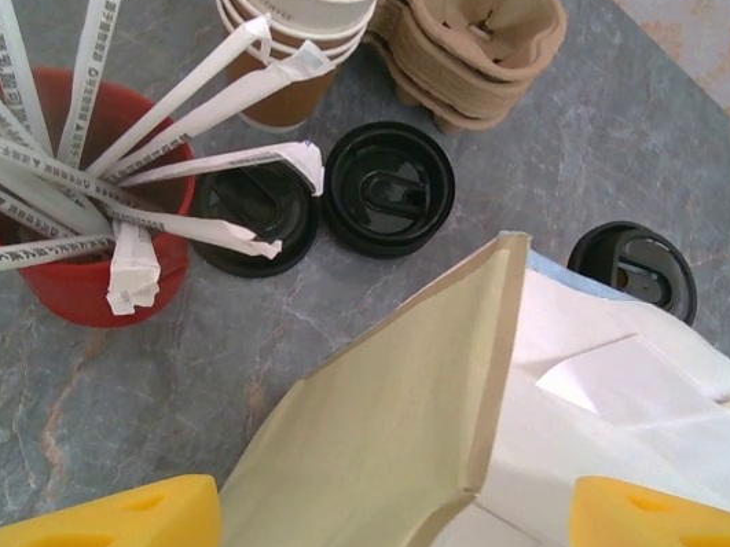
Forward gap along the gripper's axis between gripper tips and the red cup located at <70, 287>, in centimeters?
15.2
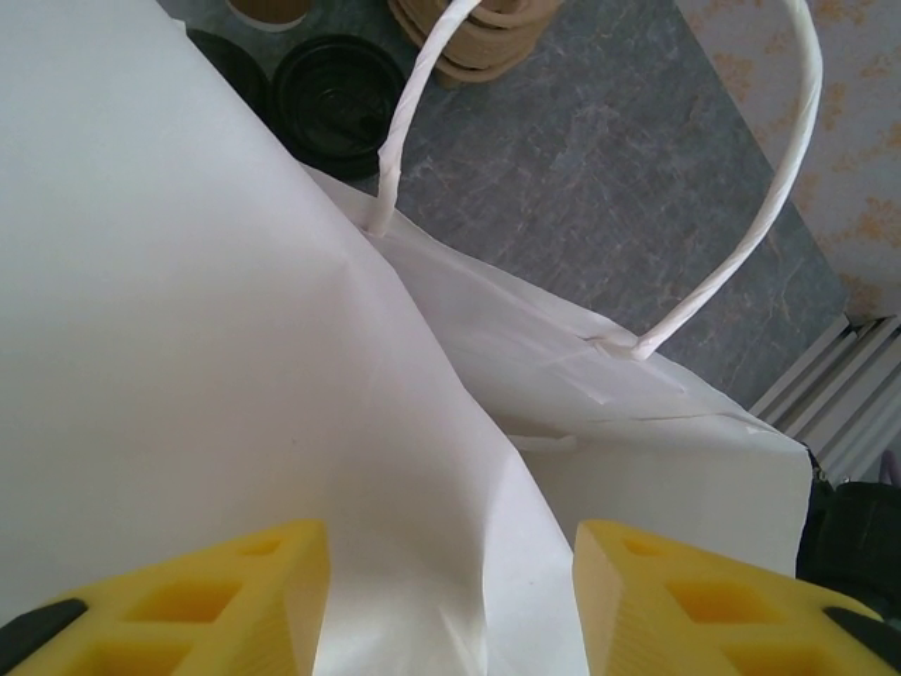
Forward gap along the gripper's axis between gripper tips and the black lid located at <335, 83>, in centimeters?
34.5
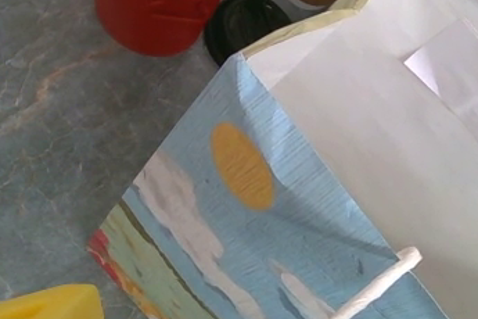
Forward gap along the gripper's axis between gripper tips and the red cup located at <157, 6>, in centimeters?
30.0
